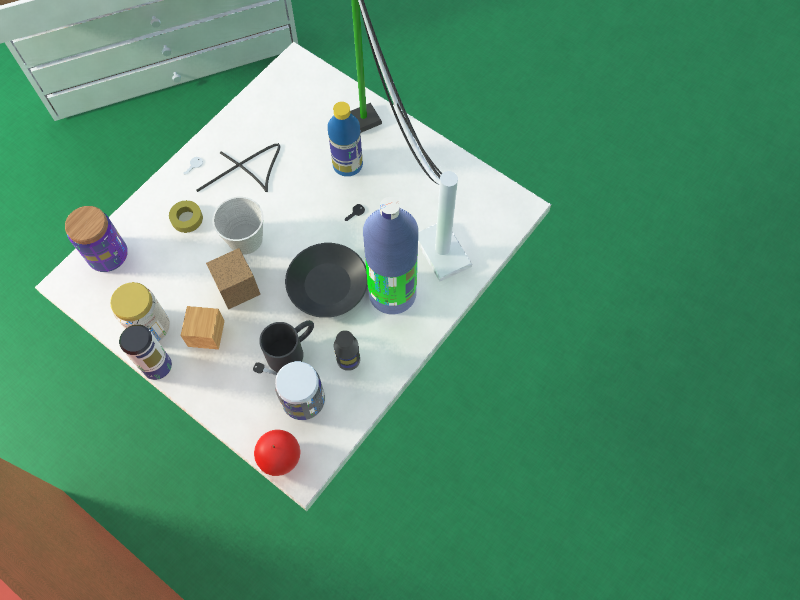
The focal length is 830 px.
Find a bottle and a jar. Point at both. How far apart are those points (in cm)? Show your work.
Bottle: at (391, 257), depth ≈ 128.9 cm
Jar: at (299, 390), depth ≈ 133.2 cm
Offset in the image plane ≈ 25.9 cm
Depth offset = 133.2 - 128.9 = 4.3 cm
Distance = √(offset in the image plane² + depth offset²) = √(25.9² + 4.3²) = 26.3 cm
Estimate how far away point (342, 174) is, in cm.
161.2
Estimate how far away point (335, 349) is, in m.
1.39
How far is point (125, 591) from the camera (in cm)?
147.2
